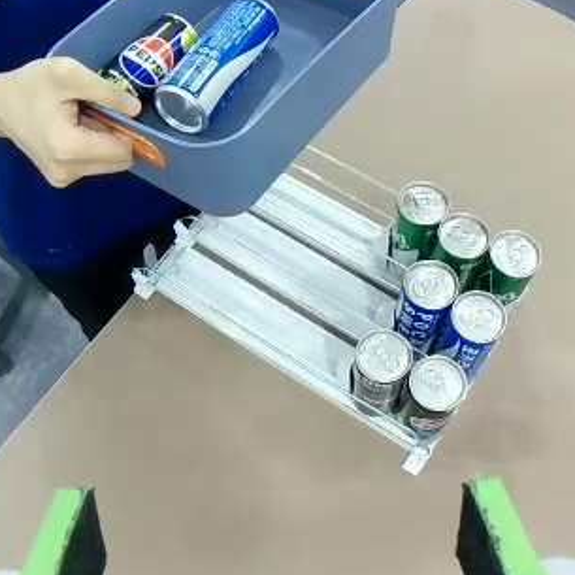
Estimate the blue can at (217, 32)'s real width, not how big it looks in the image. Measure in cm.
4.9 cm
Need depth of the black can at (159, 48) from the camera. Measure in cm.
53.5 cm
Which is more close to camera, the blue can at (217, 32) or the dispenser lanes at (261, 268)?
the blue can
Taking depth into account, what's the distance between the blue can at (217, 32) and the black can at (159, 48)? Measure in cm.
5.0 cm
